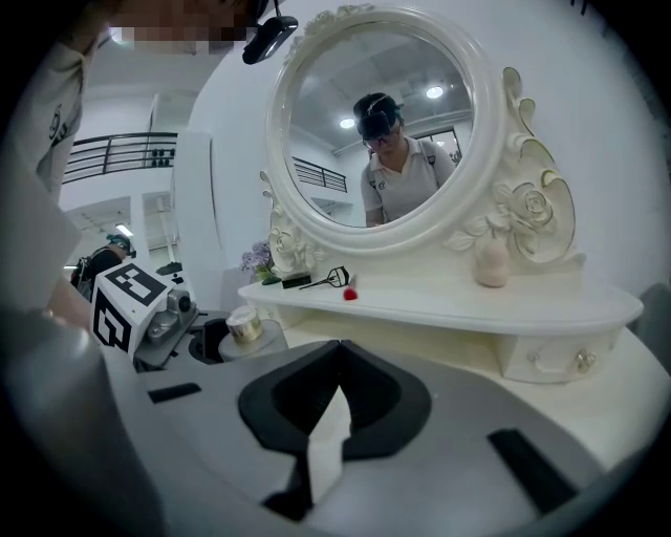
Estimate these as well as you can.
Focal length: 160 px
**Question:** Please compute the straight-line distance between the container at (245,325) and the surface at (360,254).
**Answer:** 218 millimeters

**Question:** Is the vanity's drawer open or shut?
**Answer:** The drawer is shut.

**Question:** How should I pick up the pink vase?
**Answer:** Grip it gently around its body and keep it upright.

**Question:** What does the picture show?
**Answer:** A gripper camera's view of a white vanity table with an ornate oval mirror, in which a person wearing a headset is reflected.

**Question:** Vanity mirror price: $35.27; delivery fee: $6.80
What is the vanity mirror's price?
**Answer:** The vanity mirror's price is $35.27.

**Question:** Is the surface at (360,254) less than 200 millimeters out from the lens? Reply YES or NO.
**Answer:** NO

